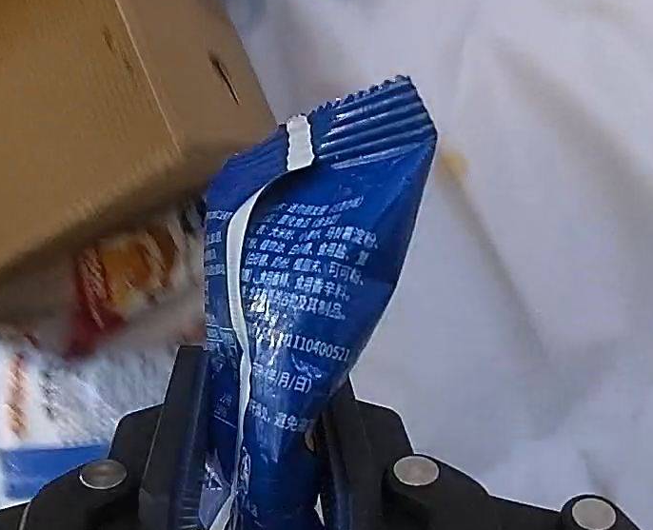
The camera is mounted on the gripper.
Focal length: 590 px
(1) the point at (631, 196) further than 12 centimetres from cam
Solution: Yes.
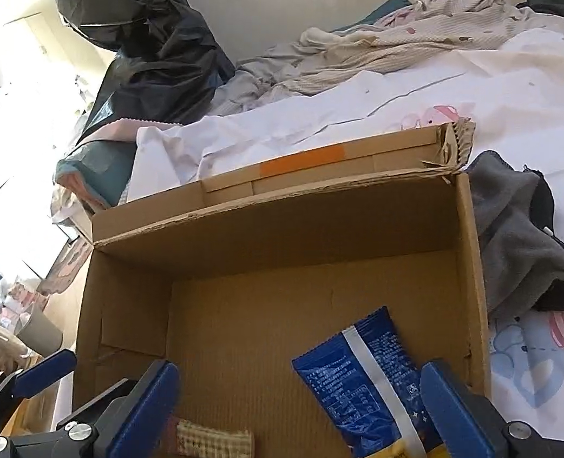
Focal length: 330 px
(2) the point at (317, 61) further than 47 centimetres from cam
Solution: Yes.
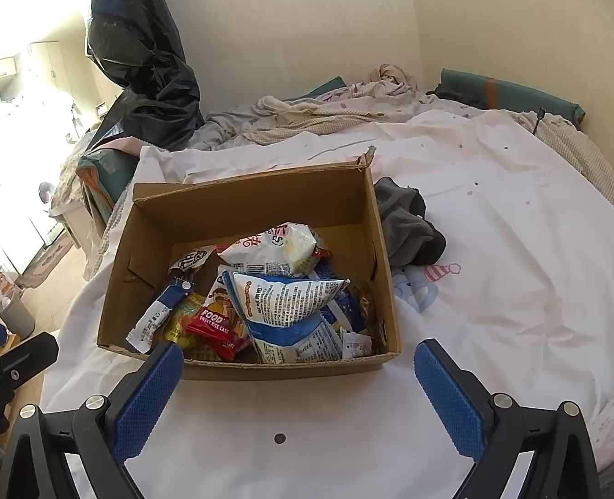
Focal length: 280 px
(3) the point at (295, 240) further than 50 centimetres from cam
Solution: No.
